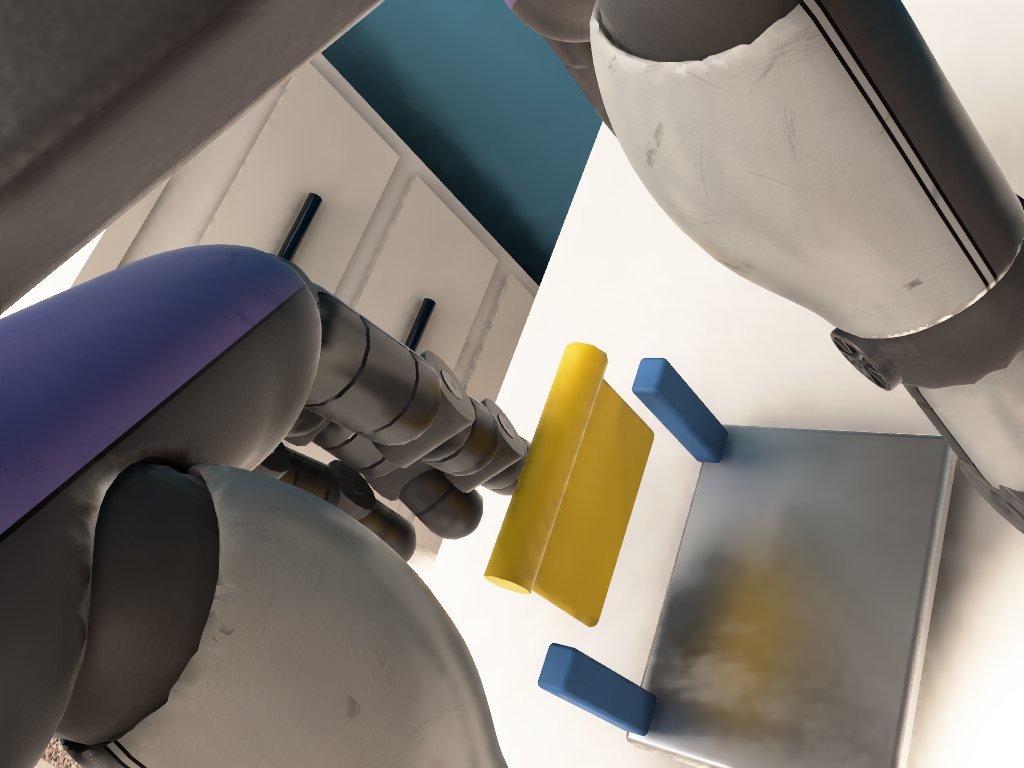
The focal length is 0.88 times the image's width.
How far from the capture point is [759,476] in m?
0.38

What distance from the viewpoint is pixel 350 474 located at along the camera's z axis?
34.6 centimetres

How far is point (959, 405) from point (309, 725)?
0.14 metres

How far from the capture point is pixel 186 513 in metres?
0.12

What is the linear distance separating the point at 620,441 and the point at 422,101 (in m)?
1.16

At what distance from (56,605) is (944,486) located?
31.1 centimetres

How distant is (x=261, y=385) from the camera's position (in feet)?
0.55

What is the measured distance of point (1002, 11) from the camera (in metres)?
0.46

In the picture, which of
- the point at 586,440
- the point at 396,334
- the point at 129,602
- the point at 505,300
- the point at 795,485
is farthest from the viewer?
the point at 505,300

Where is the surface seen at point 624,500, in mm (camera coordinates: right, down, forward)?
(42, 43, 336)

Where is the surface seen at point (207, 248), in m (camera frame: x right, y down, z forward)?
(-0.064, -0.029, 0.192)

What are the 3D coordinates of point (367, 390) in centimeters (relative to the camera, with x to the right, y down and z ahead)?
(-3.9, 0.2, 24.3)

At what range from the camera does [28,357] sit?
0.12m

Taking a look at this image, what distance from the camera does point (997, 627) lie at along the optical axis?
31.8cm

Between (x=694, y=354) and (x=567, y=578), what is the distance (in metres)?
0.18

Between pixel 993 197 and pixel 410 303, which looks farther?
pixel 410 303

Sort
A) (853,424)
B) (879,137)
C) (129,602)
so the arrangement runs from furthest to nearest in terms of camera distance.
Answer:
(853,424) → (879,137) → (129,602)

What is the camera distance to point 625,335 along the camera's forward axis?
489 mm

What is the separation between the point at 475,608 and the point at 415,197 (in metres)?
0.95

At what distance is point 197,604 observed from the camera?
0.12 meters

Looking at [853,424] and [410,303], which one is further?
[410,303]

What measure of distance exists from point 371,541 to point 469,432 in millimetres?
153

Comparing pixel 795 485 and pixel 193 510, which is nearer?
pixel 193 510
